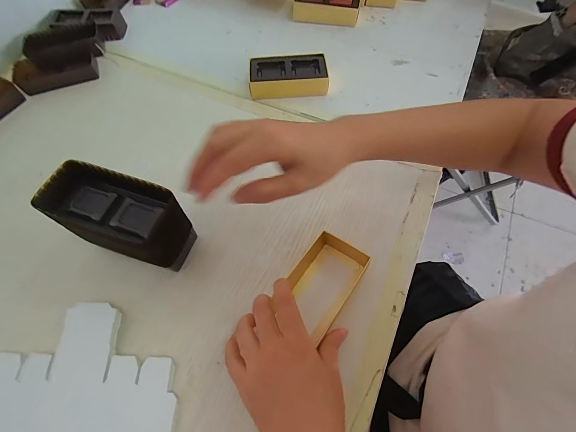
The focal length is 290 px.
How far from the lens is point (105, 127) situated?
1.437 ft

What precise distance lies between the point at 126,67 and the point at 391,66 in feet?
1.420

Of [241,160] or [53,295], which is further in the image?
[53,295]

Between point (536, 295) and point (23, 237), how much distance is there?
0.548 meters

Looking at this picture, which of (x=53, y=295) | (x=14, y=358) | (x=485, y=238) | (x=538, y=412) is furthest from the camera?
(x=485, y=238)

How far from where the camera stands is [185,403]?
26.3 cm

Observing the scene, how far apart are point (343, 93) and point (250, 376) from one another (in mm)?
393

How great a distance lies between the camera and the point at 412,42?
1.567 ft

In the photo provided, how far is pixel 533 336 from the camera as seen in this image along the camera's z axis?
22.6 cm

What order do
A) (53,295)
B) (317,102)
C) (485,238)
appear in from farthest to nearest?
(485,238)
(317,102)
(53,295)

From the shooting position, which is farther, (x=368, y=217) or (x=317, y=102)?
(x=317, y=102)

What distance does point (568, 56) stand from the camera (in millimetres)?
619

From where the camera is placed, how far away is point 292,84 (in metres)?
0.415

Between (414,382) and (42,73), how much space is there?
70.6 centimetres

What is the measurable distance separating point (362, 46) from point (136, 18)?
416 millimetres

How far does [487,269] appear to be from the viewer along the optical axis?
3.410 ft

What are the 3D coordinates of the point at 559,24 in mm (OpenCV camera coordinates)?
(600, -425, 637)

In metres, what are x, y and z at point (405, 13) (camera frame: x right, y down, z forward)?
(0.215, -0.370, 0.526)

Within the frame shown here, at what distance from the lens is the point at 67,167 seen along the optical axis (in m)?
0.271

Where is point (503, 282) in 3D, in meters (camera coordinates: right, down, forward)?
(0.765, 0.237, 1.022)

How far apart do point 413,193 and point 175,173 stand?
0.320 m

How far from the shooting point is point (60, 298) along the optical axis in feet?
1.024

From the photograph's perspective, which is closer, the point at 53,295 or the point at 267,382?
the point at 267,382
